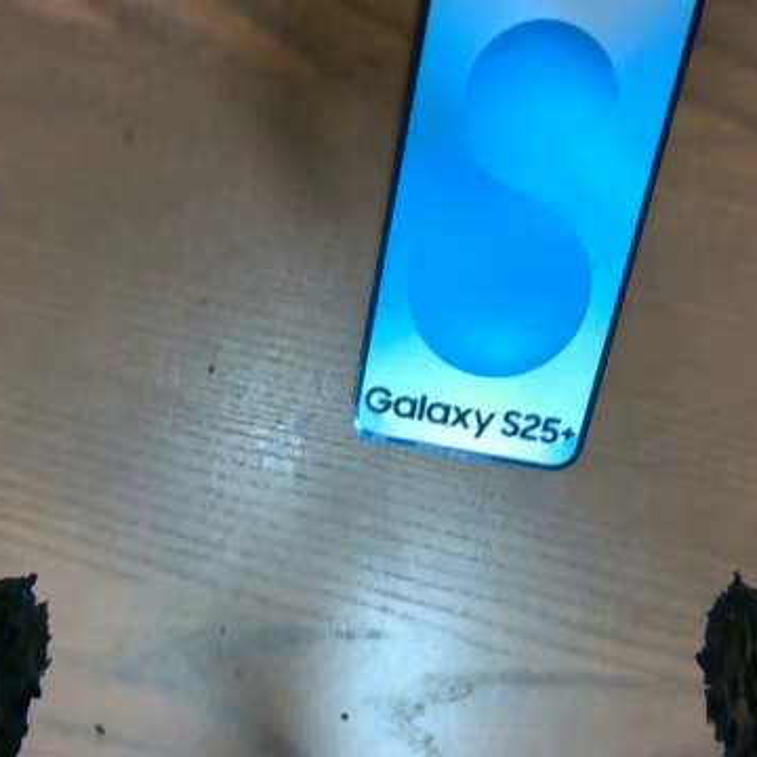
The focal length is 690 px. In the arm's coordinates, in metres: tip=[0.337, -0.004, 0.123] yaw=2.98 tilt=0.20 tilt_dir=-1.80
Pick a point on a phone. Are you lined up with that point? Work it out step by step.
Phone: pixel (545, 83)
Where the gripper would land: (370, 386)
Error right in the image ~ 0.047 m
Error up in the image ~ 0.090 m
Image right, in the arm's axes = (cos(yaw), sin(yaw)) = (cos(2.98), sin(2.98)) = (-0.987, 0.161)
Image up, in the arm's axes = (-sin(yaw), cos(yaw)) = (-0.161, -0.987)
Move = error right * image right + error up * image up = 0.047 * (-0.987, 0.161) + 0.090 * (-0.161, -0.987) = (-0.061, -0.081) m
Target = tip + move = (0.337, -0.004) + (-0.061, -0.081) = (0.276, -0.085) m
Distance to move = sqrt((-0.061)**2 + (-0.081)**2) = 0.101 m
Lined up (within 0.02 m)? 0.101 >= 0.02, so no
